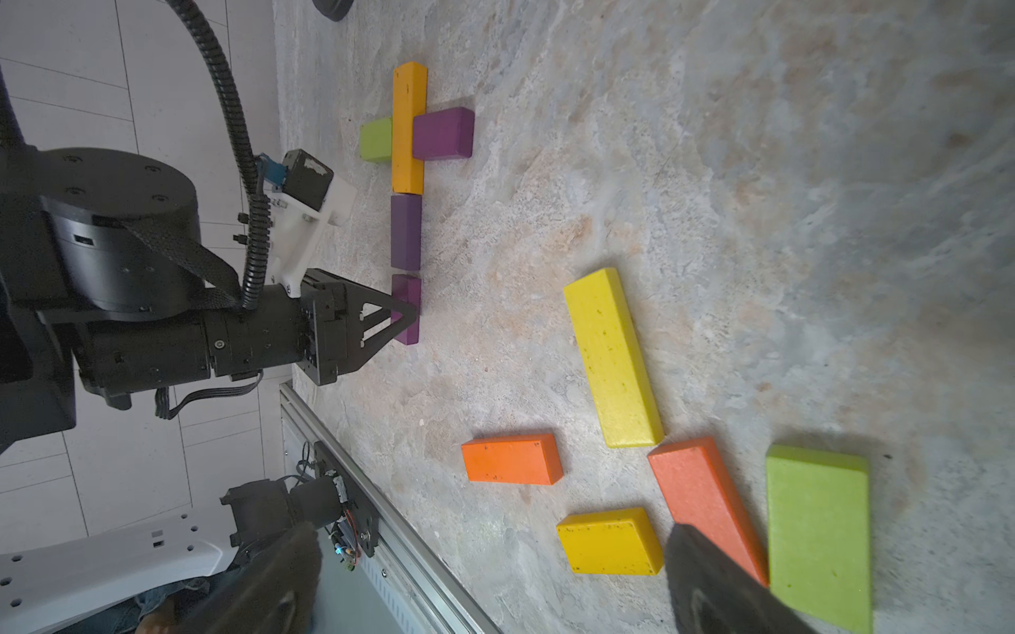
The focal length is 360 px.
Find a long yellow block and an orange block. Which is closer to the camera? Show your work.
Long yellow block: at (597, 305), depth ≈ 19.7 cm
Orange block: at (509, 458), depth ≈ 26.2 cm
Compare the depths: 19.7 < 26.2
Closer to the camera: long yellow block
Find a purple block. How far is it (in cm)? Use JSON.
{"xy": [442, 130], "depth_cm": 27.1}
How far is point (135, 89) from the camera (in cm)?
51.9
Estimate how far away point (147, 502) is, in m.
0.659
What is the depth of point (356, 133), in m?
0.396
